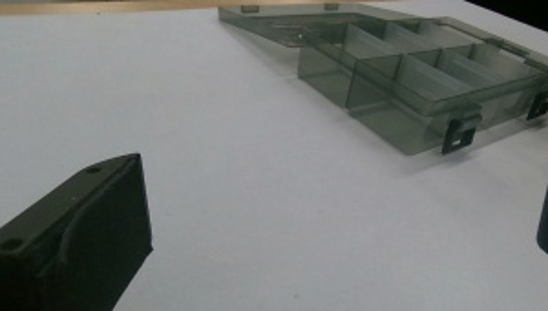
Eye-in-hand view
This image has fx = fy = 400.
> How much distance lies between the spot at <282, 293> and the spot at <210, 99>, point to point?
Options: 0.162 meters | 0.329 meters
0.162 meters
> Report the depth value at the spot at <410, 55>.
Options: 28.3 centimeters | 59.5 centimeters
28.3 centimeters
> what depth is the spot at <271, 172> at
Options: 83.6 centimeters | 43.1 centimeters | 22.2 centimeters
22.2 centimeters
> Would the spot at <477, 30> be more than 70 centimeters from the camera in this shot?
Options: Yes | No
No
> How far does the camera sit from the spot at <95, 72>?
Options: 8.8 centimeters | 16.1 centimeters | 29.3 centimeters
29.3 centimeters
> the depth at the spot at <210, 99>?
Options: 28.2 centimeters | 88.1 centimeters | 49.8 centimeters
28.2 centimeters
